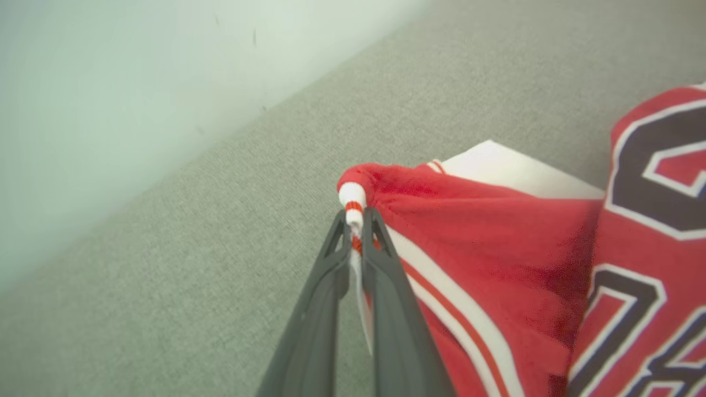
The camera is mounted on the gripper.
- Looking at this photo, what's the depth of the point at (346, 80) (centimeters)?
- 25.6 cm
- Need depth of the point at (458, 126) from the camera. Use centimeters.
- 20.1 cm
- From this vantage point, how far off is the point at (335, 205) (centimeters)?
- 17.2 cm
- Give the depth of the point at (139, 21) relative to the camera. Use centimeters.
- 24.5 cm
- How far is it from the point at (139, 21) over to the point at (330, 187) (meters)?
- 0.267 m
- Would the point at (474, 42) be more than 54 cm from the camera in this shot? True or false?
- false
